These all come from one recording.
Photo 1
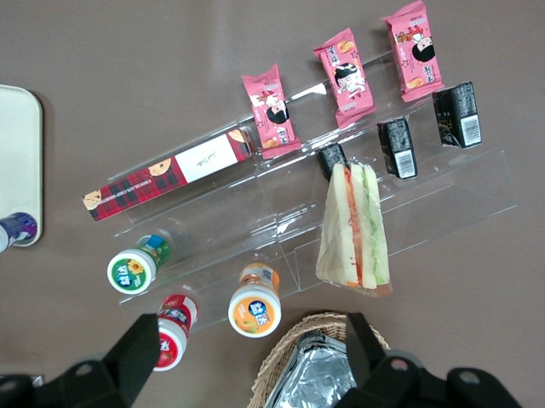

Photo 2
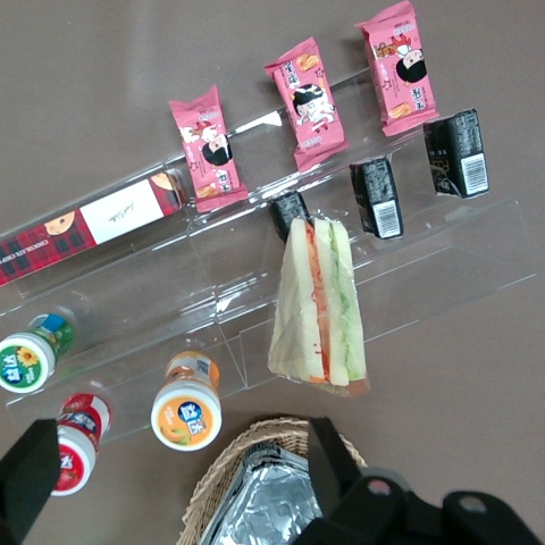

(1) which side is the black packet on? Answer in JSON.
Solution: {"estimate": "right"}
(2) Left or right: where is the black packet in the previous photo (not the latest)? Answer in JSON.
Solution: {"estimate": "right"}
